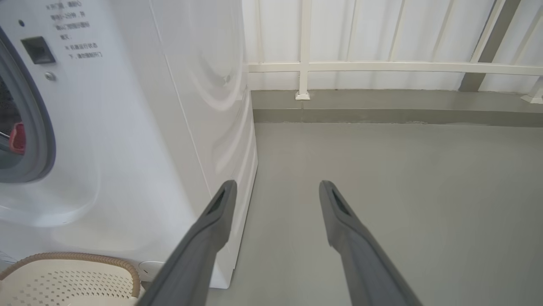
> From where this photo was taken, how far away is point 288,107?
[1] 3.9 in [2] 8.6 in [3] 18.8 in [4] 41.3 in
[4]
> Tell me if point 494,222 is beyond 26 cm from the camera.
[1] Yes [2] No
[1]
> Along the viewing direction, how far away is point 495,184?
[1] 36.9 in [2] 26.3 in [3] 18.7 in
[2]
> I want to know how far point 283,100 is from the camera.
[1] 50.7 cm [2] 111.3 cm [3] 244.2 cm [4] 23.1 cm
[2]
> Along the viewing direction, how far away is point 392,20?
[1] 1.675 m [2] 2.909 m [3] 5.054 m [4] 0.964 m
[4]
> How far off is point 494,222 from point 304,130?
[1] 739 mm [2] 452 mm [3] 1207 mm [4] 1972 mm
[1]
